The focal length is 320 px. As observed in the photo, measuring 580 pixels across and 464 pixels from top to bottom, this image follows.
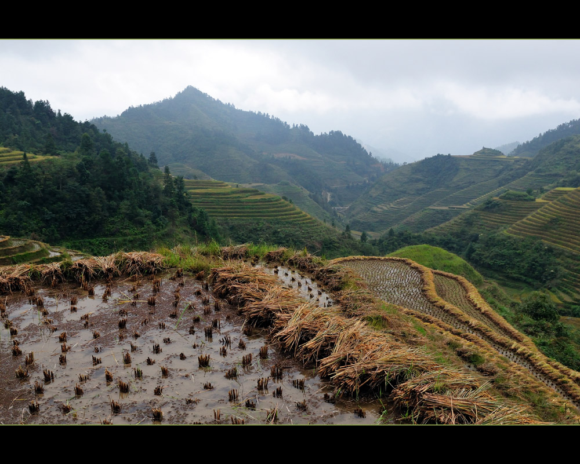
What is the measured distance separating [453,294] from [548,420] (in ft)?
21.8

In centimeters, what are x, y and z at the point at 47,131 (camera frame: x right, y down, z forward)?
(-3777, -1574, 5003)

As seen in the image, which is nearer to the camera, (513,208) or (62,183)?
(62,183)

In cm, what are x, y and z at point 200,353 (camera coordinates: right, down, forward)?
(-91, 123, 326)

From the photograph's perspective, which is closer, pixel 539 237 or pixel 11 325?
pixel 11 325

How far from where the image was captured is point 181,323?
387 centimetres

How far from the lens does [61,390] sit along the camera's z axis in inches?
104

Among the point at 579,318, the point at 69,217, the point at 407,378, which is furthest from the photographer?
the point at 69,217

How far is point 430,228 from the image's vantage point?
6931cm

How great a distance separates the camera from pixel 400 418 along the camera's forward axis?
8.04 ft

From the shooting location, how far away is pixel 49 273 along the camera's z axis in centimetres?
495

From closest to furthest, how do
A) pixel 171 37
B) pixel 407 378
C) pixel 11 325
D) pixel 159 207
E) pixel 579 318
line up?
pixel 171 37 → pixel 407 378 → pixel 11 325 → pixel 579 318 → pixel 159 207

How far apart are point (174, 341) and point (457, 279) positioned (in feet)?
39.7

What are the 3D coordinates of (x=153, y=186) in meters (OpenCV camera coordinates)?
(-15.97, -5.31, 37.66)

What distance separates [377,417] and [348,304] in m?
2.56

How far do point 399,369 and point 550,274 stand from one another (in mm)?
41185

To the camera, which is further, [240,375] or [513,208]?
[513,208]

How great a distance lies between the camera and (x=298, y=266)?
6883mm

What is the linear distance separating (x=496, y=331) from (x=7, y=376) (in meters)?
10.1

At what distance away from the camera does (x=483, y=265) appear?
132 ft

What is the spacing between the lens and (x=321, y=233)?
48.7 m

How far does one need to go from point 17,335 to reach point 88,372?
1.28 metres

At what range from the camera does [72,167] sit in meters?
32.2
